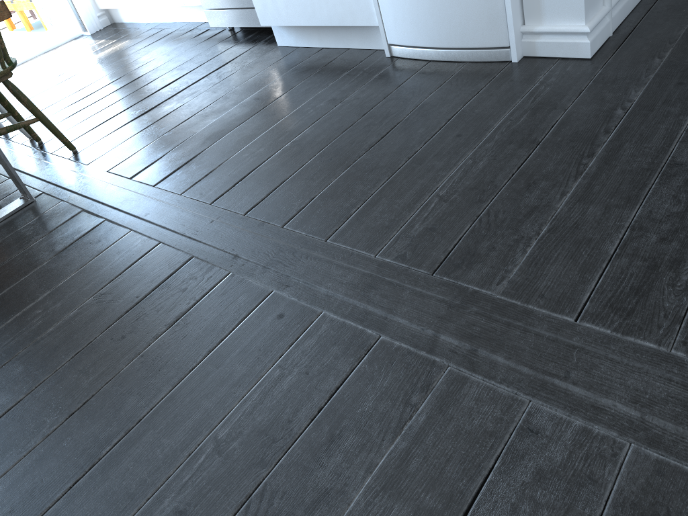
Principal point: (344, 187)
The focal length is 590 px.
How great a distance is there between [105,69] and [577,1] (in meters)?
2.84

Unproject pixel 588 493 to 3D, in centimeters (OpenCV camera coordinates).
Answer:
(38, 47, 91)

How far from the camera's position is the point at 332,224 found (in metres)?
1.68

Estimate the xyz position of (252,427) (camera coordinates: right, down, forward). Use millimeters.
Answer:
(-182, 479, 1181)

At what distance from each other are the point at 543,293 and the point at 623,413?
313mm

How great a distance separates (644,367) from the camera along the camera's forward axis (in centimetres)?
106

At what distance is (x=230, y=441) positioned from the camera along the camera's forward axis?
117 centimetres

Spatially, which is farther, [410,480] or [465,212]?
[465,212]

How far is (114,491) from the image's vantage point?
44.9 inches

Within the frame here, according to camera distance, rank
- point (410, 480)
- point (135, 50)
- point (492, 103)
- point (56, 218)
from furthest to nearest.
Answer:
1. point (135, 50)
2. point (56, 218)
3. point (492, 103)
4. point (410, 480)

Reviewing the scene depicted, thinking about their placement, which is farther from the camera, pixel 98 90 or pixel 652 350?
pixel 98 90

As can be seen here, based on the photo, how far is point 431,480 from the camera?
998 mm

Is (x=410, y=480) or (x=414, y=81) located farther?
(x=414, y=81)

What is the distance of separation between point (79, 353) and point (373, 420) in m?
0.83

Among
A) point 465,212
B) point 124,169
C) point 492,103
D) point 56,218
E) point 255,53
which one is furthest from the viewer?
point 255,53

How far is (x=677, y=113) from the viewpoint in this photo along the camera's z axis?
1.69m

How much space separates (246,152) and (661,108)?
1.38m

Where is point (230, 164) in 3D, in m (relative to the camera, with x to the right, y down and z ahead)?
(-0.41, -0.08, 2.16)

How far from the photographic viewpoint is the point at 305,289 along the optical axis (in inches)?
58.3

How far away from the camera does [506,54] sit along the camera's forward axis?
7.40ft

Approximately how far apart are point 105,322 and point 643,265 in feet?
4.38

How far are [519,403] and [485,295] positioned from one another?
0.28 metres

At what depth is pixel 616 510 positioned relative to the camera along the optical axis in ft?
2.90
